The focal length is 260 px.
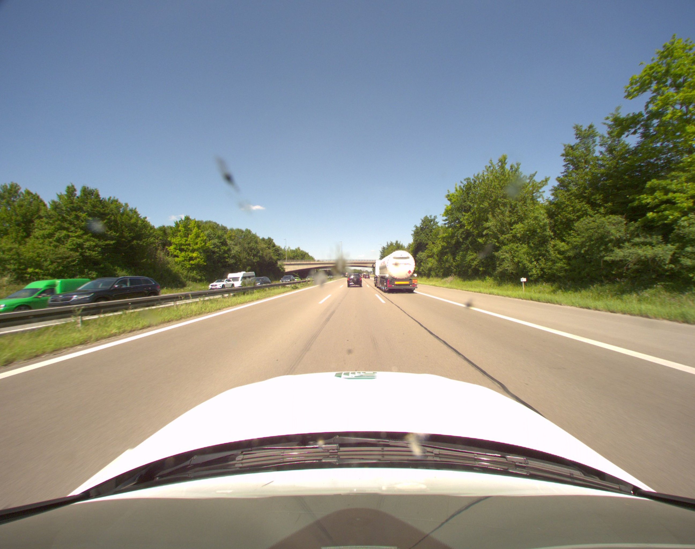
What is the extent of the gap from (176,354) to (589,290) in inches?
771

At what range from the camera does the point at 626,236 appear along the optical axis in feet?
42.9

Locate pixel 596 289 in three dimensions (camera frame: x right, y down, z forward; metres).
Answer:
(13.56, 0.88, 14.44)

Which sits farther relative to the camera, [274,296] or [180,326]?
[274,296]

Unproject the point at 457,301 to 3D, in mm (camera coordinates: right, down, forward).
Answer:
(5633, 1518, 14008)

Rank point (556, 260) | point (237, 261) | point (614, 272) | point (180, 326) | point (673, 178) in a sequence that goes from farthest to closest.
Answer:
point (237, 261) → point (556, 260) → point (614, 272) → point (673, 178) → point (180, 326)

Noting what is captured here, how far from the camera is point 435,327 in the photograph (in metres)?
7.40

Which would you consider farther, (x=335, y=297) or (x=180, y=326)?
(x=335, y=297)

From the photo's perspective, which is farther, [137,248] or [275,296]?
[137,248]

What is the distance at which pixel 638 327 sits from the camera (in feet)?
23.2

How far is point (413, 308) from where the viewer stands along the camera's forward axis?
37.4ft

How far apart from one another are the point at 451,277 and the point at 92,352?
3728 centimetres

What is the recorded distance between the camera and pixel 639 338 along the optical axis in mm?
5877

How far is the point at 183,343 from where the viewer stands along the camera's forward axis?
19.5 ft

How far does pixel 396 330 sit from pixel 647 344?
5163 mm

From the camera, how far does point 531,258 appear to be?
65.4ft

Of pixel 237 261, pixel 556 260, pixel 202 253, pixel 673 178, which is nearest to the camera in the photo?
pixel 673 178

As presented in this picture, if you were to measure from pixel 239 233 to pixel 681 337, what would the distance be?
7364 centimetres

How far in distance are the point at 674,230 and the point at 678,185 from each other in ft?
7.47

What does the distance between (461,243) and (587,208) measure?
24247 mm

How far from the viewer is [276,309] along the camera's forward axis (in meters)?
11.5

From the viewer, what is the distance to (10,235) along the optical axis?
94.7 ft

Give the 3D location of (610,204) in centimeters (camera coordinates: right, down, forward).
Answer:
(1515, -397, 1528)
